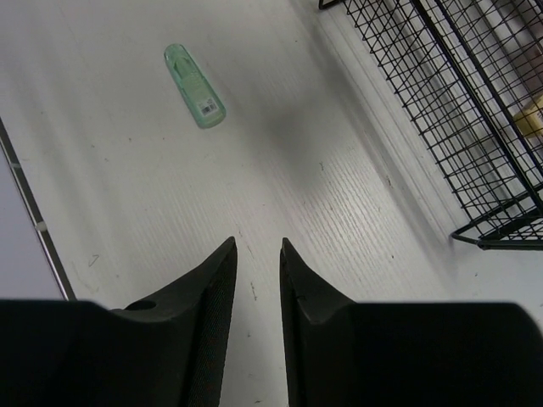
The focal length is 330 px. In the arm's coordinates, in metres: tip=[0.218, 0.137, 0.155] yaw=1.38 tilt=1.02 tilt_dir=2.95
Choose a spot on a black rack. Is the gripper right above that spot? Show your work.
Black rack: at (476, 140)
Spot straight below the gripper: (265, 249)
Offset right in the picture ~ 0.190 m
Offset up in the picture ~ 0.098 m
Picture right, in the arm's axes = (cos(yaw), sin(yaw)) = (cos(1.38), sin(1.38)) = (0.190, 0.982)
Picture up, in the arm's axes = (-sin(yaw), cos(yaw)) = (-0.982, 0.190)
Move = offset right * picture right + offset up * picture up = 0.190 * (0.190, 0.982) + 0.098 * (-0.982, 0.190) = (-0.060, 0.205) m
Goal = tip + move = (0.218, 0.137) + (-0.060, 0.205) = (0.158, 0.342) m
Length of the move = sqrt((-0.060)**2 + 0.205**2) = 0.214 m
Lined up (within 0.02 m)? 0.214 >= 0.02, so no
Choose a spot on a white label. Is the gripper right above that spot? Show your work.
White label: at (208, 106)
Spot straight below the gripper: (265, 249)
Offset right in the picture ~ -0.051 m
Offset up in the picture ~ 0.125 m
Picture right, in the arm's axes = (cos(yaw), sin(yaw)) = (cos(1.38), sin(1.38)) = (0.190, 0.982)
Picture up, in the arm's axes = (-sin(yaw), cos(yaw)) = (-0.982, 0.190)
Move = offset right * picture right + offset up * picture up = -0.051 * (0.190, 0.982) + 0.125 * (-0.982, 0.190) = (-0.132, -0.026) m
Goal = tip + move = (0.218, 0.137) + (-0.132, -0.026) = (0.086, 0.111) m
Length of the move = sqrt((-0.132)**2 + (-0.026)**2) = 0.135 m
Lined up (within 0.02 m)? 0.135 >= 0.02, so no
